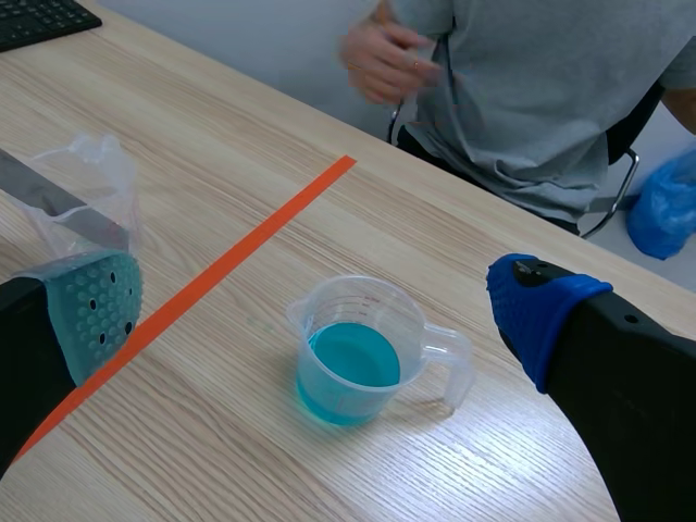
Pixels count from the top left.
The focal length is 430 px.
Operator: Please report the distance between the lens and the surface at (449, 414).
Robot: I'd say 0.350 metres.
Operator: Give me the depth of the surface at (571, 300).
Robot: The surface at (571, 300) sits about 0.085 metres away.
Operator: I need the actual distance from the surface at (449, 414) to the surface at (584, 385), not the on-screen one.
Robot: I'd say 0.288 metres.
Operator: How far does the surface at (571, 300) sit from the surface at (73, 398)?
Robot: Roughly 0.357 metres.
